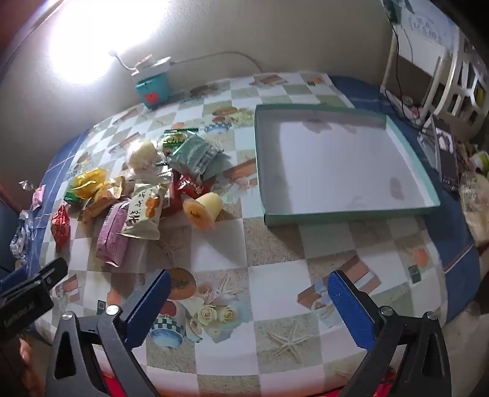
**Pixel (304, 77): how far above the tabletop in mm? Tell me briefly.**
Pixel (304, 77) is 32 mm above the tabletop.

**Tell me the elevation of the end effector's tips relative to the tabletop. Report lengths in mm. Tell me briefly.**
The fingertips are 77 mm off the tabletop.

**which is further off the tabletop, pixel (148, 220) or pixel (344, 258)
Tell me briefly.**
Of pixel (148, 220) and pixel (344, 258), pixel (148, 220) is higher.

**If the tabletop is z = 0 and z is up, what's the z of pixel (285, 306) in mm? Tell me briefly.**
Pixel (285, 306) is 0 mm above the tabletop.

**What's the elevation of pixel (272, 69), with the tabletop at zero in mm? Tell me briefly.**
Relative to the tabletop, the height of pixel (272, 69) is 40 mm.

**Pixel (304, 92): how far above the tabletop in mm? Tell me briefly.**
Measured up from the tabletop, pixel (304, 92) is at 19 mm.

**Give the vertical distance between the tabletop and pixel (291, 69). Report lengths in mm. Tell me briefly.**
Relative to the tabletop, the height of pixel (291, 69) is 38 mm.

